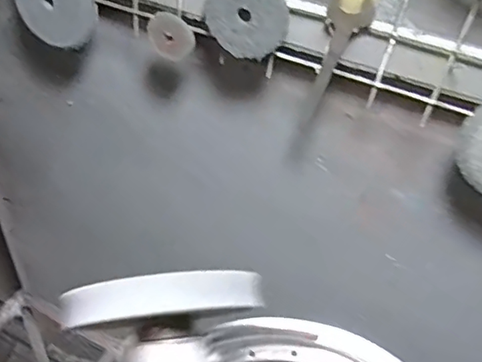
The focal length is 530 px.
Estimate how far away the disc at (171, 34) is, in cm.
59.6
